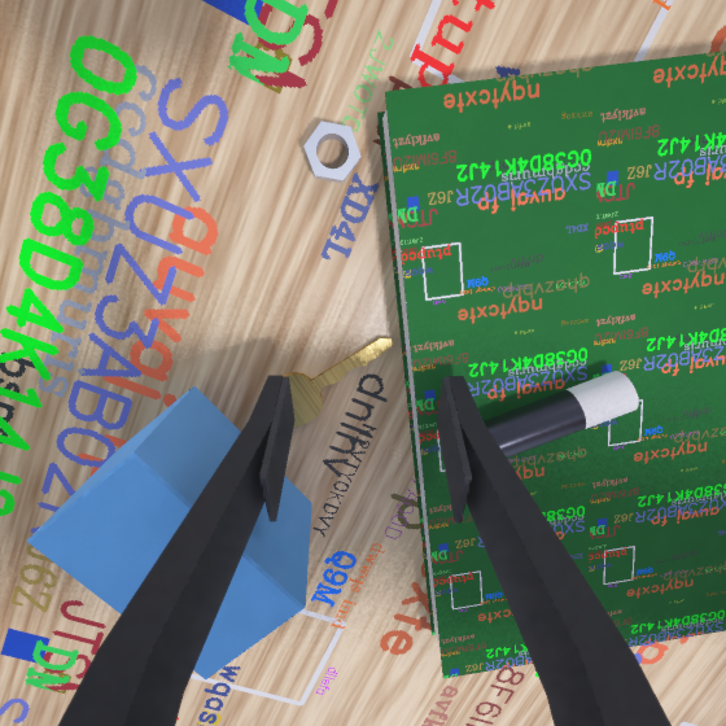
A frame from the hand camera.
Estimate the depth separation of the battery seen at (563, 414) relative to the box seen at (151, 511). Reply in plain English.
Roughly 2.4 centimetres farther from the camera.
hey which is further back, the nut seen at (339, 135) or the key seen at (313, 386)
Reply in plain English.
The key lies farther out.
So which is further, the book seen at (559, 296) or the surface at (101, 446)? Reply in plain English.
I think the surface at (101, 446).
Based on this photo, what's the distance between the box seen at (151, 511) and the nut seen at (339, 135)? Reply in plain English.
12.5 centimetres or so.
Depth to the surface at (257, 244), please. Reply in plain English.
Close to 15.5 centimetres.
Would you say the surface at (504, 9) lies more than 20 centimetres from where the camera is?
No
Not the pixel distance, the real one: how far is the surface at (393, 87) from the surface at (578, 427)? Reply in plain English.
I'd say 12.7 centimetres.
